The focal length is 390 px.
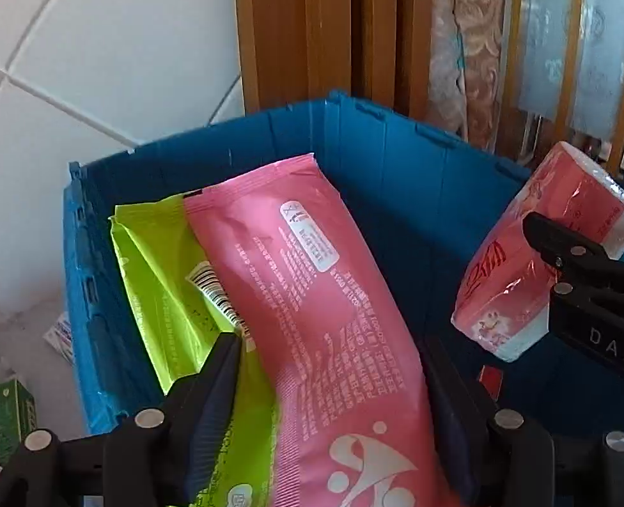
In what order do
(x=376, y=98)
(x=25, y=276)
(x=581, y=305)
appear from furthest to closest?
(x=376, y=98) → (x=25, y=276) → (x=581, y=305)

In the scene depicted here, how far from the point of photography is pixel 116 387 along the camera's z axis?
171 mm

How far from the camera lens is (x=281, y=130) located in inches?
21.57

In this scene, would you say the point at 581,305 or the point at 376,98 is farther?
the point at 376,98

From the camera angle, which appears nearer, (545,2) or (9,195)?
(9,195)

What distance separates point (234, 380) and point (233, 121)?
0.464 meters

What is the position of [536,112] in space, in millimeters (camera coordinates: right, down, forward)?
(780, -486, 1146)

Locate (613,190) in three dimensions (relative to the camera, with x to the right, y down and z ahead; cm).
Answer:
(13.6, -2.8, 13.8)

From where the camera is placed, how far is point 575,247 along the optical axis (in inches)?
4.92

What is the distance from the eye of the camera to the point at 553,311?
0.108 m

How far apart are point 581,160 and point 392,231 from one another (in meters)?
0.383

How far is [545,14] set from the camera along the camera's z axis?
0.928 m

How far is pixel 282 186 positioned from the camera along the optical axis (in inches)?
5.38

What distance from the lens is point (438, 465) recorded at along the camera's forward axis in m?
0.078

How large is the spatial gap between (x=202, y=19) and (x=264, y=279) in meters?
0.706

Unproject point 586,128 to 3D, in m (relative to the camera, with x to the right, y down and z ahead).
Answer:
(0.902, -0.407, 1.017)

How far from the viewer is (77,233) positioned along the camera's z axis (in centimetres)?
28.0

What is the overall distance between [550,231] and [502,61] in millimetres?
1228

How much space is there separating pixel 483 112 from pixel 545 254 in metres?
1.077

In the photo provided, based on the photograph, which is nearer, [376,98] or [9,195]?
[9,195]

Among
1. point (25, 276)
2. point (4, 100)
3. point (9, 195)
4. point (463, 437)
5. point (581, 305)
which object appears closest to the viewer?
point (463, 437)

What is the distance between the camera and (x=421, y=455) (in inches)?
3.13

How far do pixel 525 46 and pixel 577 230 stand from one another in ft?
4.188
